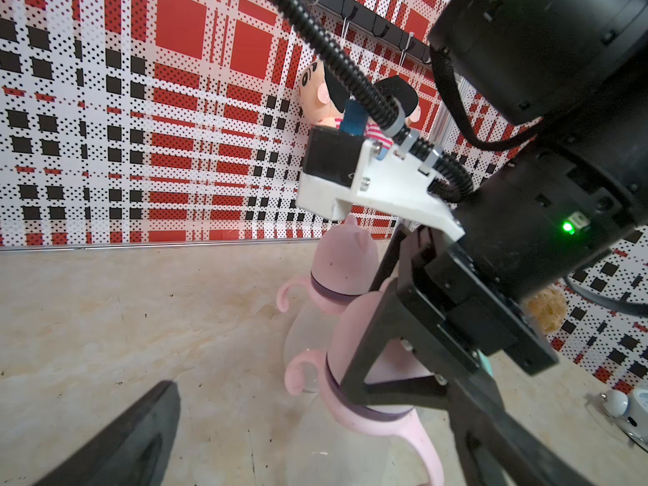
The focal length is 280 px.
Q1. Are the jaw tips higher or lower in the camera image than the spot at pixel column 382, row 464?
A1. higher

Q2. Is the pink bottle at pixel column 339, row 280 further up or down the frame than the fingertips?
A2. up

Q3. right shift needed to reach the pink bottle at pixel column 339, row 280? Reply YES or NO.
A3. YES

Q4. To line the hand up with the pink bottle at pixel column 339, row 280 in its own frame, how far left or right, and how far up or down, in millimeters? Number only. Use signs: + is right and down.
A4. 27, 70

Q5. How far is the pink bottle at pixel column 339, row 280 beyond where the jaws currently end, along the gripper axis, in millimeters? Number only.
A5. 160

